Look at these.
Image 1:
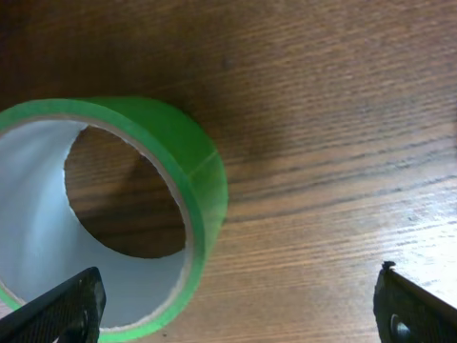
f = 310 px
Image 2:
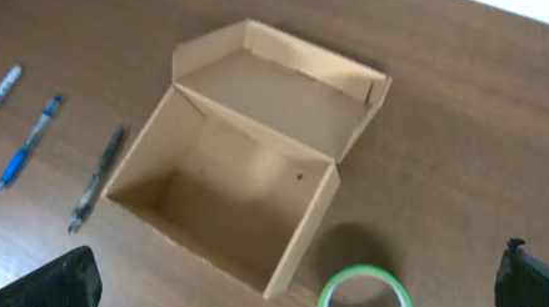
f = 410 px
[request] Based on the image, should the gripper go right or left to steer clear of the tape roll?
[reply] left
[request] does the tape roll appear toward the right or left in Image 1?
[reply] left
